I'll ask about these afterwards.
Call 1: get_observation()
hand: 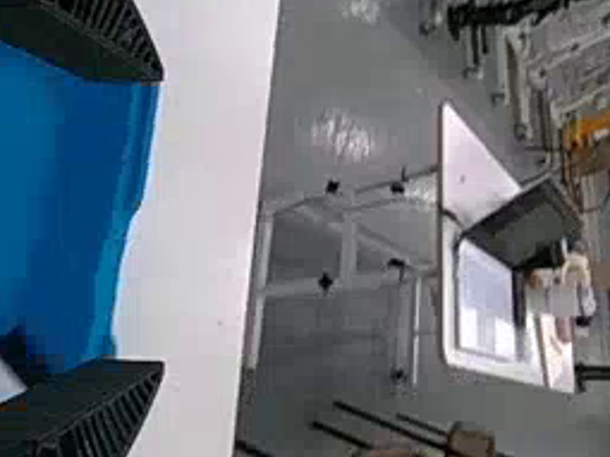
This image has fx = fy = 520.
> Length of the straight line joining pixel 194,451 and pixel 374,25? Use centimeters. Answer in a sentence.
That's roughly 240.9 centimetres.
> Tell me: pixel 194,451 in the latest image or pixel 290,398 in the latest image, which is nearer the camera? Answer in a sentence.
Pixel 194,451 in the latest image is nearer.
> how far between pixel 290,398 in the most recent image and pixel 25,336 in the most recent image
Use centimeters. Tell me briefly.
Looks like 144.1 centimetres.
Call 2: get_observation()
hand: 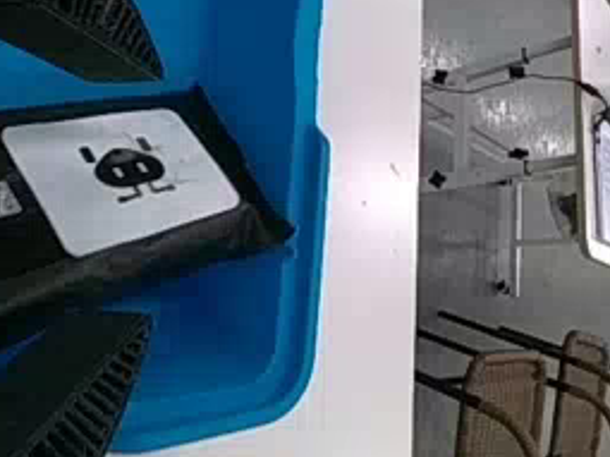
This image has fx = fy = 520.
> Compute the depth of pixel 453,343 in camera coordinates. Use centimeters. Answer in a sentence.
It's roughly 162.1 centimetres from the lens.
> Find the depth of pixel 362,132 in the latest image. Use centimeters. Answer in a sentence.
Pixel 362,132 in the latest image sits about 35.3 centimetres away.
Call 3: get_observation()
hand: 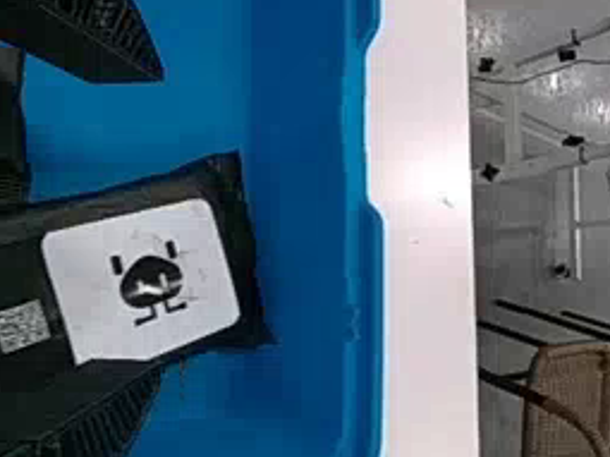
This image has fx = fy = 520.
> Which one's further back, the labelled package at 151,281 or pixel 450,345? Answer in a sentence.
The more distant is pixel 450,345.
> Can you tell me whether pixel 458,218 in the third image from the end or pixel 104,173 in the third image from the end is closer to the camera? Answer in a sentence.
I'd say pixel 104,173 in the third image from the end.
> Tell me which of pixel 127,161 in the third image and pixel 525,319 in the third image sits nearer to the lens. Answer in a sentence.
Pixel 127,161 in the third image is nearer the lens.
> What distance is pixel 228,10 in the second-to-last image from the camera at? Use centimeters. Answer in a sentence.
That's 26.5 centimetres.
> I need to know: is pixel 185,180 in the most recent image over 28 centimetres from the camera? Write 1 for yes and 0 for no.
0
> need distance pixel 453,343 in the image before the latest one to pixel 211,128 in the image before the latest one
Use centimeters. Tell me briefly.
Estimated: 152.4 centimetres.
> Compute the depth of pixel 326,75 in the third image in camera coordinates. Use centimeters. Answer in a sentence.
The camera is 23.7 centimetres from pixel 326,75 in the third image.
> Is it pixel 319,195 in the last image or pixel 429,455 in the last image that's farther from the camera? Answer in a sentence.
Pixel 429,455 in the last image is deeper.
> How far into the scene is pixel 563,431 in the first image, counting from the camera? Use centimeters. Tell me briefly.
Roughly 461.0 centimetres.
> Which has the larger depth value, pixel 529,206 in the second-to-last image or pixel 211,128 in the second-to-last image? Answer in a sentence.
Pixel 529,206 in the second-to-last image lies farther out.
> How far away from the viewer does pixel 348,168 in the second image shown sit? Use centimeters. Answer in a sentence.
It's 34.1 centimetres away.
